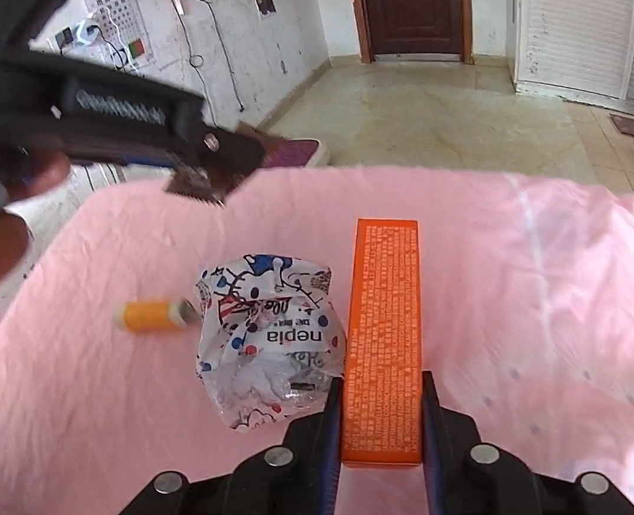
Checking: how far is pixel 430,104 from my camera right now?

It's roughly 1.95 metres from the lens.

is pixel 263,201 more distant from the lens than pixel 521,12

no

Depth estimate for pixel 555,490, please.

Approximately 0.05 metres.

